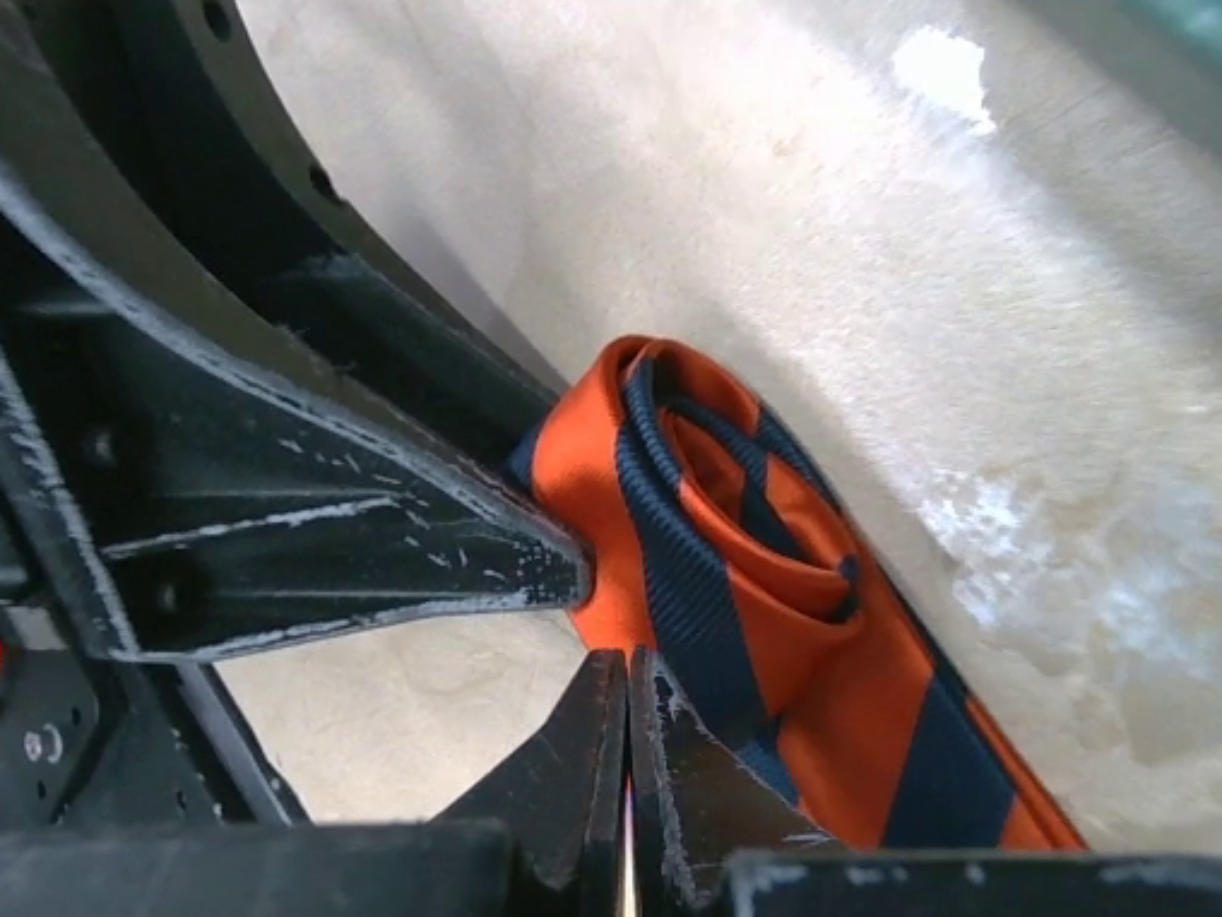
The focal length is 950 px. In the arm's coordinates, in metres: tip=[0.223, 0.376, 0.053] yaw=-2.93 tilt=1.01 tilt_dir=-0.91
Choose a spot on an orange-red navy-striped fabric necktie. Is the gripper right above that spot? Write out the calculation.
Orange-red navy-striped fabric necktie: at (739, 571)
Where the gripper would land: (754, 647)
Error right in the picture ≈ 0.016 m
Error up in the picture ≈ 0.015 m
Picture right, in the arm's axes = (cos(yaw), sin(yaw)) = (cos(-2.93), sin(-2.93)) = (-0.978, -0.210)
Picture up, in the arm's axes = (-sin(yaw), cos(yaw)) = (0.210, -0.978)
Move = error right × picture right + error up × picture up = 0.016 × (-0.978, -0.210) + 0.015 × (0.210, -0.978) = (-0.012, -0.018) m
Goal = tip + move = (0.223, 0.376) + (-0.012, -0.018) = (0.211, 0.358) m
Length of the move = √((-0.012)² + (-0.018)²) = 0.022 m
Lined up (within 0.02 m)? 0.022 ≥ 0.02, so no
